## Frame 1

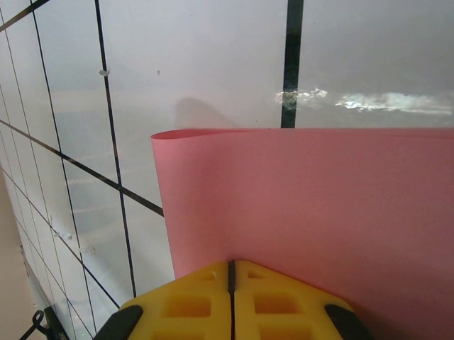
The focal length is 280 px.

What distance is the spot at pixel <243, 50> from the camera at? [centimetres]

7.2 cm

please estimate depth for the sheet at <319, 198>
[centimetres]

6.3 cm

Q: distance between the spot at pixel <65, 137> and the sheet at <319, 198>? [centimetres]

19.4 cm

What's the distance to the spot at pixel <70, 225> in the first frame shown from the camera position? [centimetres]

24.6 cm

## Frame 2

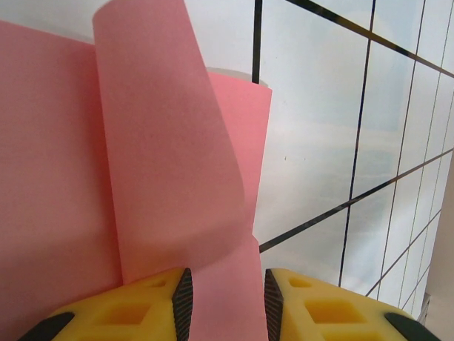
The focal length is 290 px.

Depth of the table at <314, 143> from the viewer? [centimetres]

14.2 cm

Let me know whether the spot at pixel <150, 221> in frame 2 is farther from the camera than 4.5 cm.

yes

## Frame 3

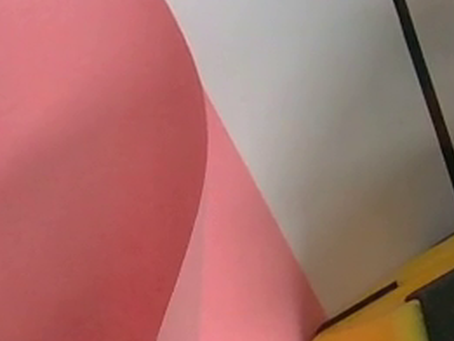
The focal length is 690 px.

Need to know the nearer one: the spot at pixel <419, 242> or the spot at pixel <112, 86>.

the spot at pixel <112, 86>

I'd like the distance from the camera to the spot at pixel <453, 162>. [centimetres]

17.9 cm

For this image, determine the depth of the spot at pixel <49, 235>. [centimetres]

12.8 cm

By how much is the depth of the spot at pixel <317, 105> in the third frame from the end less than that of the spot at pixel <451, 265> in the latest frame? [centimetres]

6.8 cm

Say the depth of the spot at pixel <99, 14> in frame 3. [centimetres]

13.7 cm

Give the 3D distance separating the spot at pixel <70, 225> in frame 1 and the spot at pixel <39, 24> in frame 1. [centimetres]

15.8 cm

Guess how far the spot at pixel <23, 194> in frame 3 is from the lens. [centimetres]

12.6 cm

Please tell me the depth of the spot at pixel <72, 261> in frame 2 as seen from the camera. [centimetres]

6.9 cm

